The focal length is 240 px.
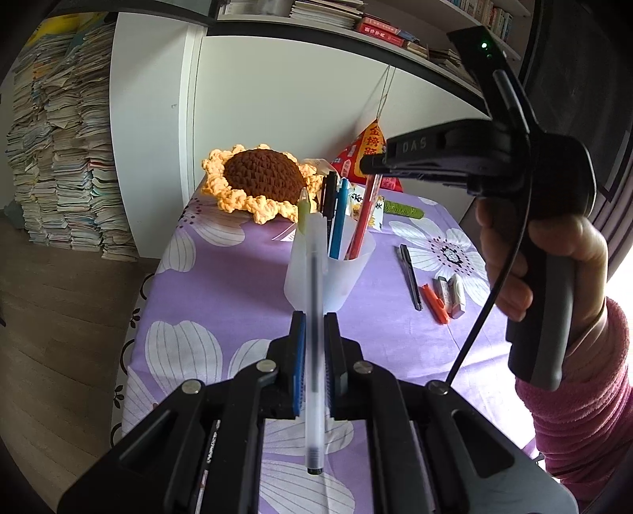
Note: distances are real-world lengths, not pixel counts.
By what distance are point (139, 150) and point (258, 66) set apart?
0.393 m

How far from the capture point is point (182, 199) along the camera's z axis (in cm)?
63.5

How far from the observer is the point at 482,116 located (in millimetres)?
595

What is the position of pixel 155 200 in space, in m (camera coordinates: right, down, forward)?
(-0.502, -0.180, 0.615)

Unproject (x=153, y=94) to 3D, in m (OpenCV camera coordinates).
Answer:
(-0.410, -0.409, 0.394)

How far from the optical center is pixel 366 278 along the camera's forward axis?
0.328 metres

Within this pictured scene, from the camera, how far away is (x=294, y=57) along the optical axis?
0.454 meters

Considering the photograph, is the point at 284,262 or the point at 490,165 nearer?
the point at 490,165

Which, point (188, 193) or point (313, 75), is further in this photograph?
point (188, 193)

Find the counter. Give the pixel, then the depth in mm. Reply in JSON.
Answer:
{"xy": [222, 293], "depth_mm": 257}

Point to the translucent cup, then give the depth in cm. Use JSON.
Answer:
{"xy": [347, 272], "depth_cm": 21.6}

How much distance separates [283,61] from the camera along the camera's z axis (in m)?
0.459

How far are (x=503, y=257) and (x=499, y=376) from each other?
269 millimetres

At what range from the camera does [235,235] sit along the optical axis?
0.329 m

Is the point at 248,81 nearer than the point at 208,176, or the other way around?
the point at 208,176

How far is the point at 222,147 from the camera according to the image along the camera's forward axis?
608 mm

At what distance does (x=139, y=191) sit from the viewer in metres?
0.578

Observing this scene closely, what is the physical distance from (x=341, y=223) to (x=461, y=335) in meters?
0.234

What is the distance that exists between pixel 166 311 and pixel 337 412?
0.225 metres

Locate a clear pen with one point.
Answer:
[315,356]
